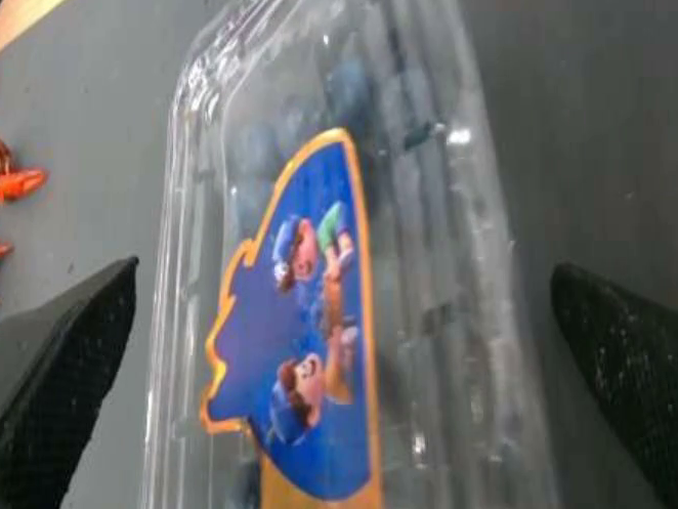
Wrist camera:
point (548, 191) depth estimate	138 millimeters
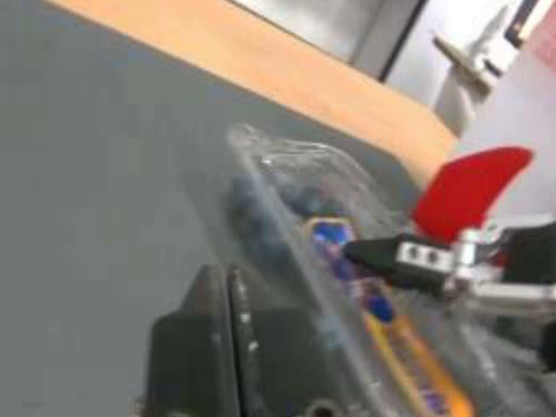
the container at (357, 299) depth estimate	313 millimeters
